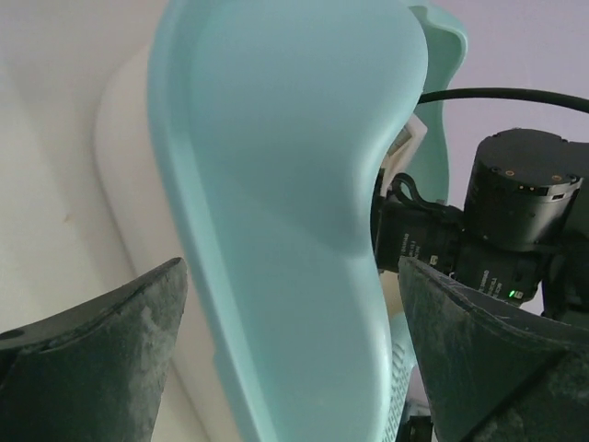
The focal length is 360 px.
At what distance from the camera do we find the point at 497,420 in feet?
0.258

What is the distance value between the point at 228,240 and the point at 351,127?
0.071 metres

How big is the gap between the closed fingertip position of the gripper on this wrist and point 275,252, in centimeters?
1.1

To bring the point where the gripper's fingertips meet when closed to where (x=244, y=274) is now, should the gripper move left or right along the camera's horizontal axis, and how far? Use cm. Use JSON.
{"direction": "left", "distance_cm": 2.2}

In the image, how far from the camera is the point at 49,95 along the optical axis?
18.6 cm

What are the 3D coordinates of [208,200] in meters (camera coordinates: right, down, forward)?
(-0.038, -0.009, 0.154)

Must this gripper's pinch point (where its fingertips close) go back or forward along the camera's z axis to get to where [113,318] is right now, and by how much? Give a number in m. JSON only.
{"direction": "back", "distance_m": 0.060}

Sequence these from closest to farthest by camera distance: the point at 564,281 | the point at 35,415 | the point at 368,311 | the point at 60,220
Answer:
the point at 35,415
the point at 368,311
the point at 60,220
the point at 564,281

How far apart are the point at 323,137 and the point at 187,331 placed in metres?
0.136

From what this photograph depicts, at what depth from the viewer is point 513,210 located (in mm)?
207

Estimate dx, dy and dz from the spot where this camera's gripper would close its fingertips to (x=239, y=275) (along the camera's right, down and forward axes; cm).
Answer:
(-2.4, 0.6, 1.5)

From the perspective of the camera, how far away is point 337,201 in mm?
141

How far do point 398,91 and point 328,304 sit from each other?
0.303 feet

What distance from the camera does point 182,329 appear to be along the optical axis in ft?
0.686

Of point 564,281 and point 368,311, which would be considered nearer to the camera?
point 368,311

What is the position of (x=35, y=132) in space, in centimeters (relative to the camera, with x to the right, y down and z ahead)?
(-13.4, -4.6, 18.1)

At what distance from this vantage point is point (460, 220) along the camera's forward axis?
249mm

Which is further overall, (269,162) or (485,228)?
(485,228)

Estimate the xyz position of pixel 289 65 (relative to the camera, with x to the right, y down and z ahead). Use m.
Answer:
(-0.003, -0.061, 0.141)

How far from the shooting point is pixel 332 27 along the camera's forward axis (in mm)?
141

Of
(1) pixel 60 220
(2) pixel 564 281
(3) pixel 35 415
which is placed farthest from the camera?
(2) pixel 564 281

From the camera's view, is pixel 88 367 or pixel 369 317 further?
pixel 369 317

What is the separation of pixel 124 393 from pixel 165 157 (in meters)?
0.086

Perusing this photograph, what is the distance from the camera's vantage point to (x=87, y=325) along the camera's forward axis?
81mm

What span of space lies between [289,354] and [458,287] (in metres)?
0.098

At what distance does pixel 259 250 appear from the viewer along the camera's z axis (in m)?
0.158

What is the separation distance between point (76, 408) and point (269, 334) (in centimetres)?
10.6
